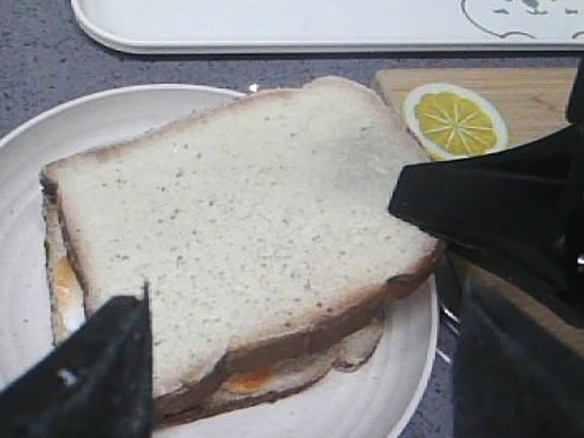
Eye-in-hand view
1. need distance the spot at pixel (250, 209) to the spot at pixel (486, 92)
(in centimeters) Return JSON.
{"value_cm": 19.6}
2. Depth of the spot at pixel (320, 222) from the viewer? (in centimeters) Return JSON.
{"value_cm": 29.6}
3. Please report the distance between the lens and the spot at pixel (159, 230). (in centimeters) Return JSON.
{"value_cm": 28.6}
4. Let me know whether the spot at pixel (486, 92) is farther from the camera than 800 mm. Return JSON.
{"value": false}
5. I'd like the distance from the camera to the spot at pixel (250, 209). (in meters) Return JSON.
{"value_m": 0.296}
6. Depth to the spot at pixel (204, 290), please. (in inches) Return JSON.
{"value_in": 10.8}
